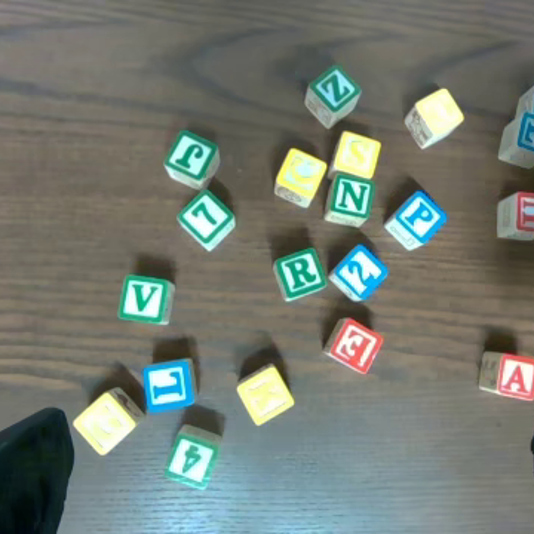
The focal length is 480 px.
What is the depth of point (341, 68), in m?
0.399
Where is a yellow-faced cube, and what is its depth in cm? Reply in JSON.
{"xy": [111, 416], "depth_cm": 31.8}
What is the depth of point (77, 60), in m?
0.378
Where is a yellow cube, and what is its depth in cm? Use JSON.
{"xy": [263, 392], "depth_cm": 33.0}
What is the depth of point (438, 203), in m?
0.392
